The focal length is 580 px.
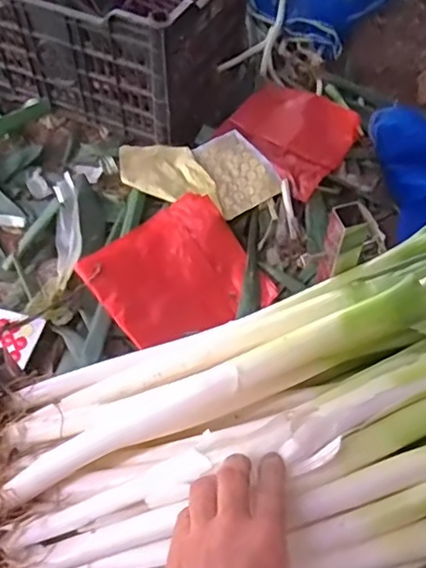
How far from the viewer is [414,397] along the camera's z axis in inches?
17.02

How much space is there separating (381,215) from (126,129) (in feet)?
1.61

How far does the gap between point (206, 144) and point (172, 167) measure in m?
0.08

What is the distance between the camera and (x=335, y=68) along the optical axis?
48.53 inches

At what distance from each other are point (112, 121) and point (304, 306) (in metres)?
0.72

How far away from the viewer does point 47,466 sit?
463 millimetres

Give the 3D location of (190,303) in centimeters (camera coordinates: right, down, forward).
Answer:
(-3.5, 3.2, 92.3)

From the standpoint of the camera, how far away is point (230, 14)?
3.623 feet

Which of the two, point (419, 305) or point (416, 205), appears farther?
point (416, 205)

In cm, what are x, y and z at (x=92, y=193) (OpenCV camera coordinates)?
(-20.6, -15.6, 102.3)

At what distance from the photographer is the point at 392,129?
1.07 meters

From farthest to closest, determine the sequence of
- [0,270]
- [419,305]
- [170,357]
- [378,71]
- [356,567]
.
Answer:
1. [378,71]
2. [0,270]
3. [170,357]
4. [419,305]
5. [356,567]

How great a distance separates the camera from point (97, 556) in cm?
43.6

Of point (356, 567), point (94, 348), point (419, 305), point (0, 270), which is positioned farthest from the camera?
point (0, 270)

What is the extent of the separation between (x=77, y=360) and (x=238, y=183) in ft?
1.34

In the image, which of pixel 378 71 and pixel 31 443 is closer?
pixel 31 443

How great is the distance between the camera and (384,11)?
138.4cm

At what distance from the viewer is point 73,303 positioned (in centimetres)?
90.5

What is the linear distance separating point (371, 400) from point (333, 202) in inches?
24.73

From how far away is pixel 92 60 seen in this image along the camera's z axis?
1014 mm

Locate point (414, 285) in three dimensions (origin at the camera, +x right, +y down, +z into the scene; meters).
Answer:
(0.157, 0.001, 0.444)

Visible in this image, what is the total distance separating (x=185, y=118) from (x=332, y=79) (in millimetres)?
330
